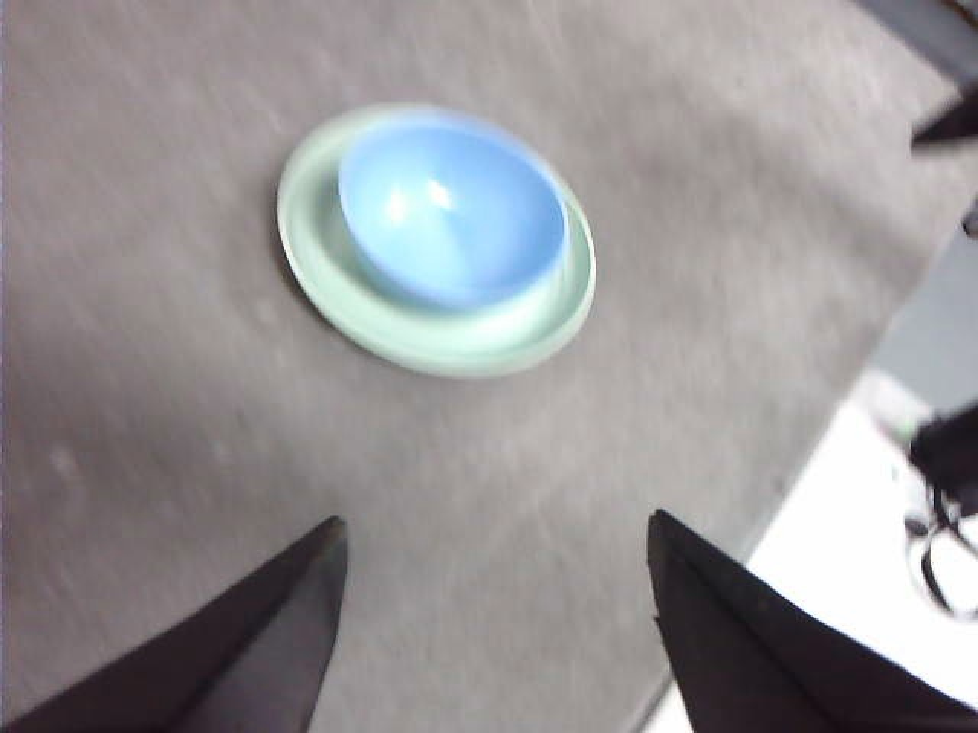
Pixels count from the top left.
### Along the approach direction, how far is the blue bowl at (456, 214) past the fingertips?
0.361m

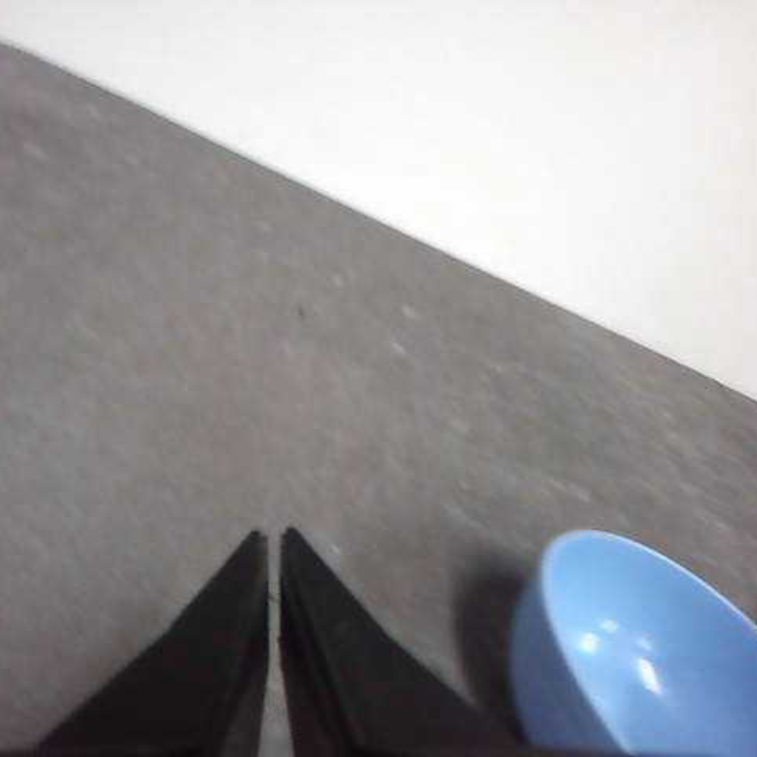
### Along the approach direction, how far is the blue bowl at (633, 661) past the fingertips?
0.141m

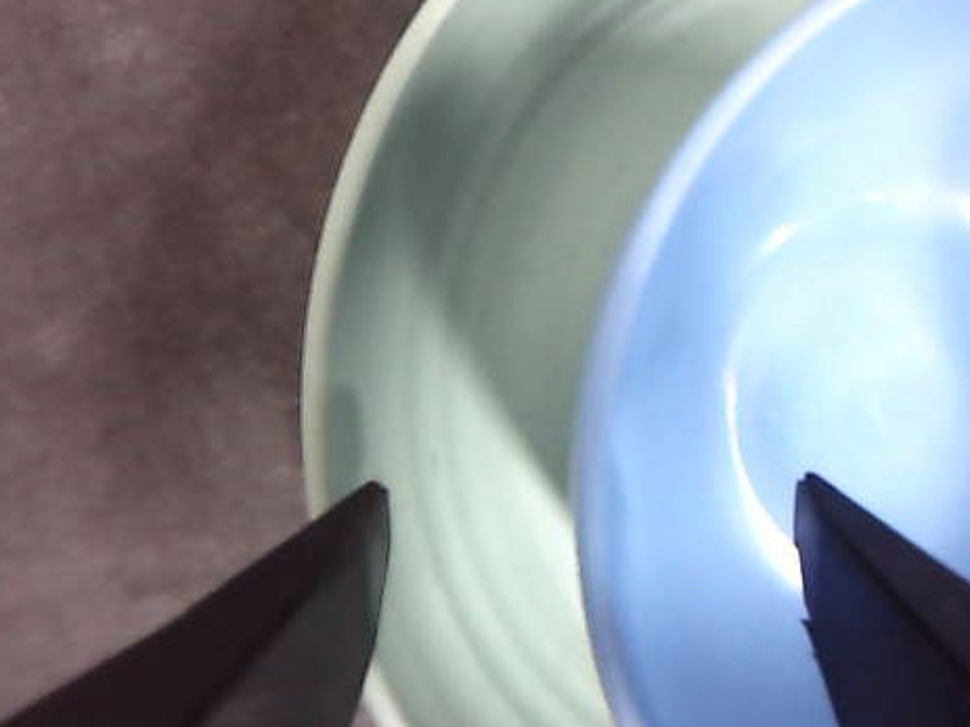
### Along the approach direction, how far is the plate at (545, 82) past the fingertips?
0.046m

